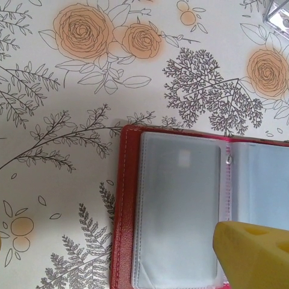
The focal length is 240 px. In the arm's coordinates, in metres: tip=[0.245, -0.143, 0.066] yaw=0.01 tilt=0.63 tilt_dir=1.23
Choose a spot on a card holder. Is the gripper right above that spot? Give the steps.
Card holder: at (175, 204)
Spot straight below the gripper: (94, 211)
Error right in the image ≈ 0.051 m
Error up in the image ≈ 0.002 m
Image right, in the arm's axes = (cos(yaw), sin(yaw)) = (cos(0.01), sin(0.01)) = (1.000, 0.010)
Image up, in the arm's axes = (-sin(yaw), cos(yaw)) = (-0.010, 1.000)
Move = error right × image right + error up × image up = 0.051 × (1.000, 0.010) + 0.002 × (-0.010, 1.000) = (0.051, 0.003) m
Goal = tip + move = (0.245, -0.143) + (0.051, 0.003) = (0.296, -0.140) m
Length of the move = √(0.051² + 0.003²) = 0.051 m
Lined up (within 0.02 m)? 0.051 ≥ 0.02, so no
